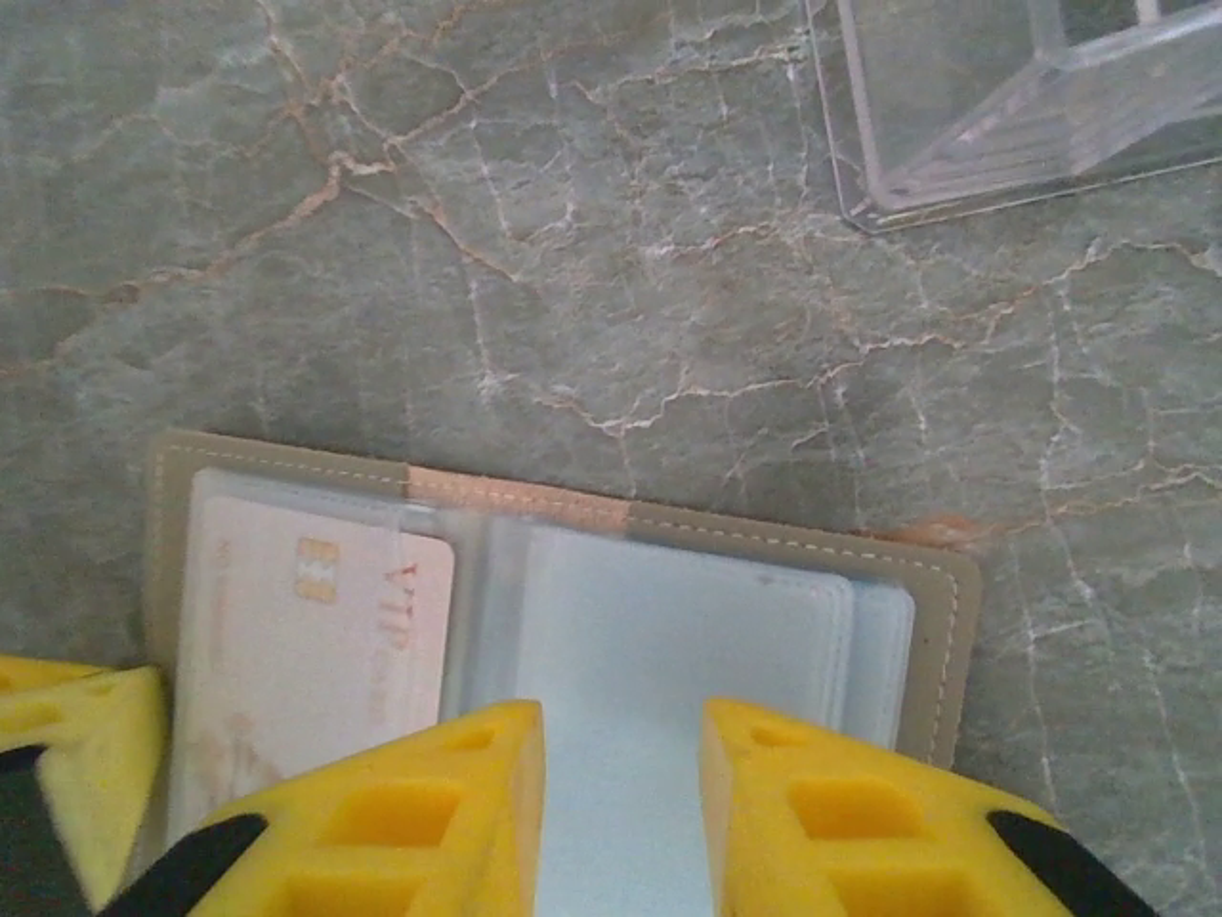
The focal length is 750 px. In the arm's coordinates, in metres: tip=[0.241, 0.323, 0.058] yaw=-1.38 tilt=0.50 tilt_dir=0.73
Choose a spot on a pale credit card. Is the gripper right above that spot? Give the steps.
Pale credit card: at (316, 616)
Where the gripper would land: (679, 649)
Offset right in the image: about -0.067 m
Offset up in the image: about 0.004 m
Image right, in the arm's axes = (cos(yaw), sin(yaw)) = (cos(-1.38), sin(-1.38)) = (0.190, -0.982)
Image up, in the arm's axes = (-sin(yaw), cos(yaw)) = (0.982, 0.190)
Move = offset right * image right + offset up * image up = -0.067 * (0.190, -0.982) + 0.004 * (0.982, 0.190) = (-0.009, 0.067) m
Target = tip + move = (0.241, 0.323) + (-0.009, 0.067) = (0.232, 0.390) m
Length of the move = sqrt((-0.009)^2 + 0.067^2) = 0.068 m
Lined up (within 0.02 m)? 0.068 >= 0.02, so no
